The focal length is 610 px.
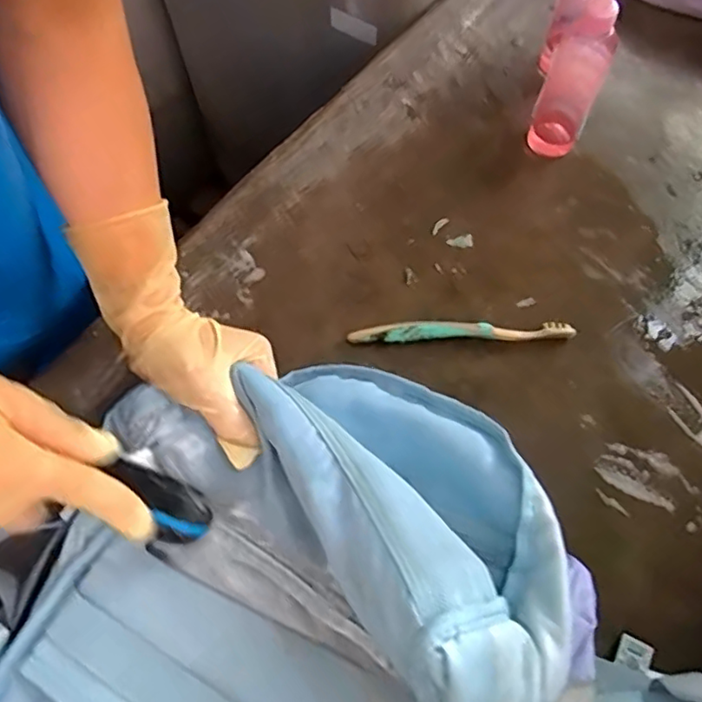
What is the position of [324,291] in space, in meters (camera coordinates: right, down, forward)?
(-0.021, -0.053, 0.524)

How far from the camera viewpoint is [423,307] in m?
0.514

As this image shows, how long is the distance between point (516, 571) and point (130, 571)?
23.8 cm

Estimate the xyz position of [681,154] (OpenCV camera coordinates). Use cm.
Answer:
(33.9, -20.1, 57.5)

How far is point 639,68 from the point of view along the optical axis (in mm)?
618

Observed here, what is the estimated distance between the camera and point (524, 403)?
0.490 metres

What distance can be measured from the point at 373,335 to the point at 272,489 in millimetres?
164

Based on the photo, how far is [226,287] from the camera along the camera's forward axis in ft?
1.712

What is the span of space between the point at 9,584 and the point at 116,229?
0.804 ft

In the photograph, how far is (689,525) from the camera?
0.453 meters

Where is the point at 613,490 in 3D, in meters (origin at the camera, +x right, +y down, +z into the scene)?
(0.200, 0.104, 0.462)

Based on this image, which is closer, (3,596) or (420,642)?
(420,642)

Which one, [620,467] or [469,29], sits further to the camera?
[469,29]

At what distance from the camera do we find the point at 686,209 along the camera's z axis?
0.550 meters

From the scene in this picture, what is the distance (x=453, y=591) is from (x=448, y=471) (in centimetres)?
9.4

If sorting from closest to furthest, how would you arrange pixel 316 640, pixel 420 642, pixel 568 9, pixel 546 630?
pixel 420 642 → pixel 546 630 → pixel 316 640 → pixel 568 9

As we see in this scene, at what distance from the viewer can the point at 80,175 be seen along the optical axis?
36.3 centimetres

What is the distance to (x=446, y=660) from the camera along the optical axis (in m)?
0.303

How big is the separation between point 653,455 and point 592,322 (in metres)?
0.114

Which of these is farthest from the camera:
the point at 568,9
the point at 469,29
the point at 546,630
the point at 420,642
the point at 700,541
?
the point at 469,29

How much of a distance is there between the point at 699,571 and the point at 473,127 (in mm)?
435

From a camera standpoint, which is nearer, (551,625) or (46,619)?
(551,625)

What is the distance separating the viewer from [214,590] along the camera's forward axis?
410mm
